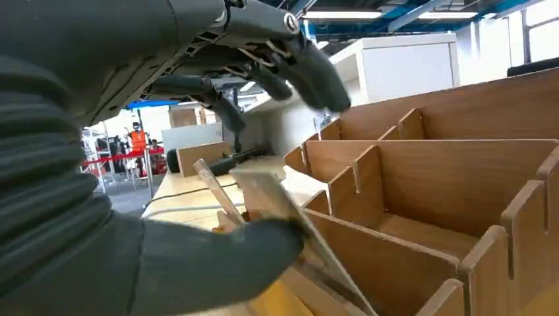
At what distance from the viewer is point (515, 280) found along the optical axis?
0.10m

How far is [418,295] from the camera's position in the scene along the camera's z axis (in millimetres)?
104

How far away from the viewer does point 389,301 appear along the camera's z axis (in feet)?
0.39

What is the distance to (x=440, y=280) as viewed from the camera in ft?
0.31

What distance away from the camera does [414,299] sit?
0.11 m

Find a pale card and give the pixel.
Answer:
(277, 197)

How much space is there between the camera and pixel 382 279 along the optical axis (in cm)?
11.9

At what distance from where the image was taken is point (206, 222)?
462 millimetres

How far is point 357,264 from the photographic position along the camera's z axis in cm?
13.1
